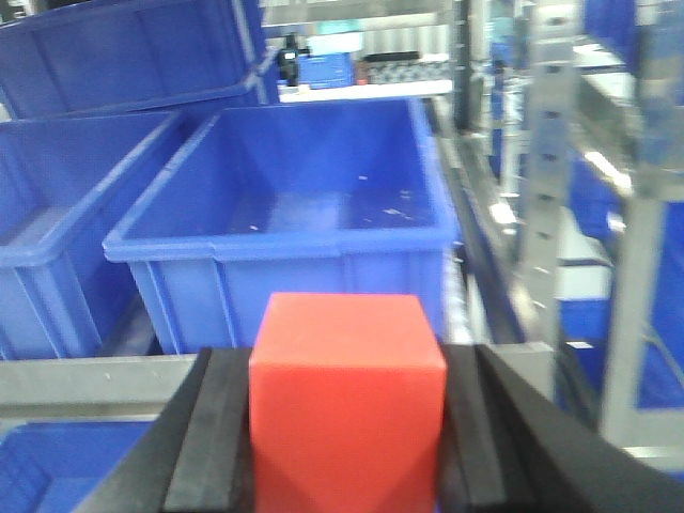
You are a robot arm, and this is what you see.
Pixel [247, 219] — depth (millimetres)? 900 millimetres.
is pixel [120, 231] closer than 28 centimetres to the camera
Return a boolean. False
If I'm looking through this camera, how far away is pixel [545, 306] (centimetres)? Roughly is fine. 68 centimetres.
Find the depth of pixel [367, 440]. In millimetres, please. 84 millimetres.
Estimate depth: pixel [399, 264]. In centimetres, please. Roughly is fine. 50 centimetres.
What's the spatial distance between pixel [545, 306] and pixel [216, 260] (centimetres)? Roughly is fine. 42 centimetres.
